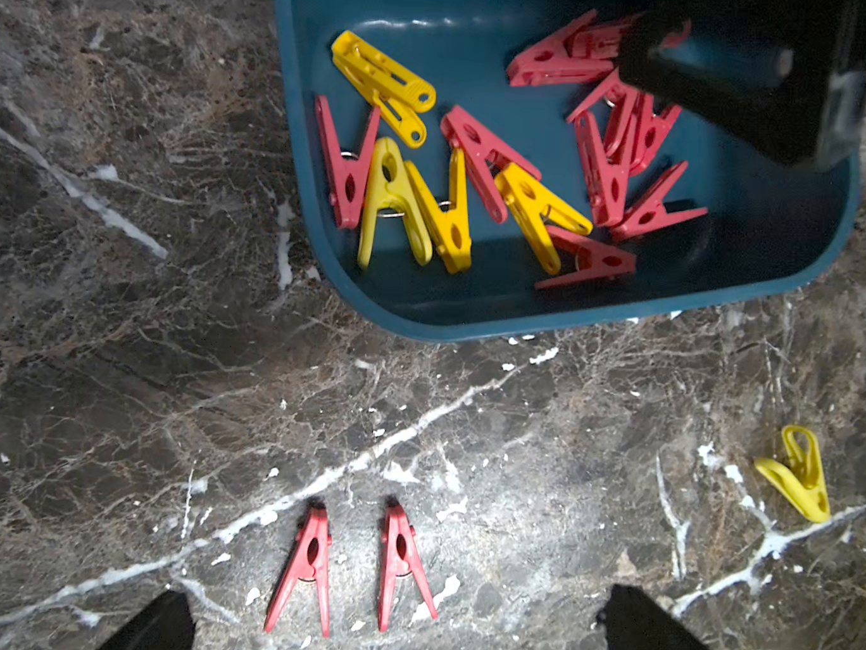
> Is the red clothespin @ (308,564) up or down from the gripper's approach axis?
Move down.
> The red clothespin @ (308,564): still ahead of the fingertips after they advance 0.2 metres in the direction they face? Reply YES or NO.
NO.
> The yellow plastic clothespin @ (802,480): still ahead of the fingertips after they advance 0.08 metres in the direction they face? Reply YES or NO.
YES.
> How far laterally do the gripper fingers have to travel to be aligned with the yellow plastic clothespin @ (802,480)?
Approximately 24.8 centimetres to the right.
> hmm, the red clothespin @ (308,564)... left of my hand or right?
Left, judging by the image.
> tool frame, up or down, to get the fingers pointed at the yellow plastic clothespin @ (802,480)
It's down in the gripper's frame.
